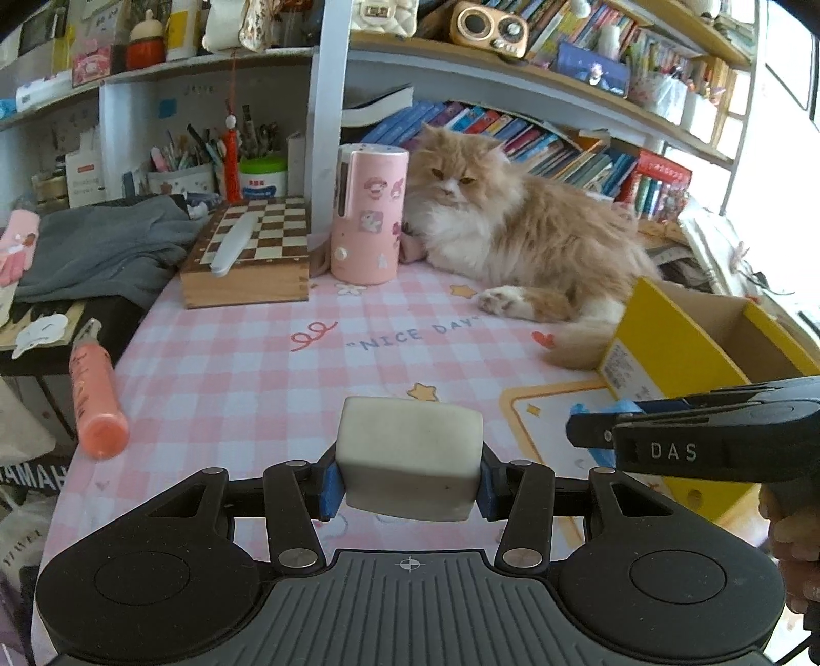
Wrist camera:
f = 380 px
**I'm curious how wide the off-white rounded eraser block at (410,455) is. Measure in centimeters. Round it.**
5 cm

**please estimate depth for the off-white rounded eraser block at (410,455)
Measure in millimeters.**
118 mm

